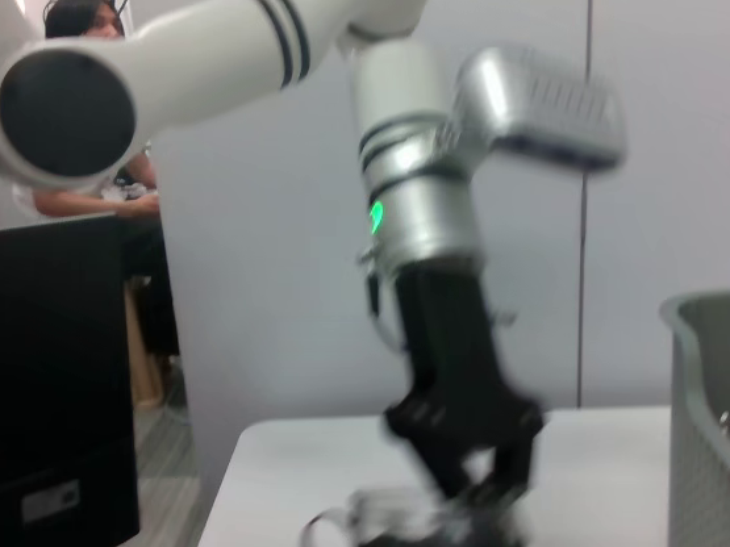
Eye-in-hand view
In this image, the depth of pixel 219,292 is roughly seven hundred fifty-nine millimetres.
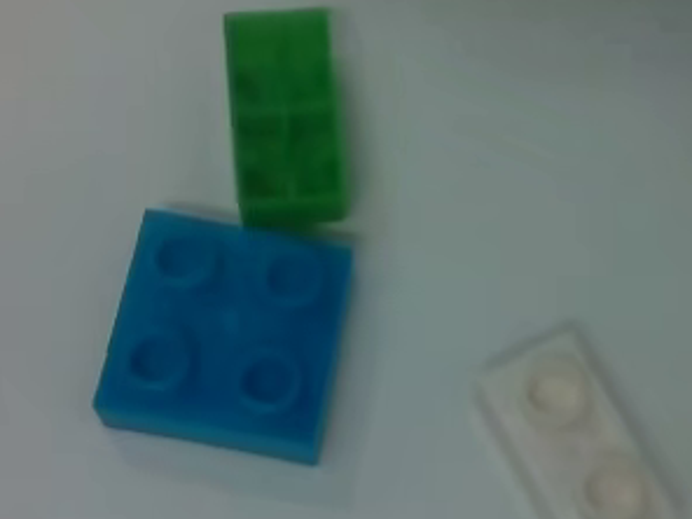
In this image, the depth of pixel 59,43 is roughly two hundred twenty-five millimetres.
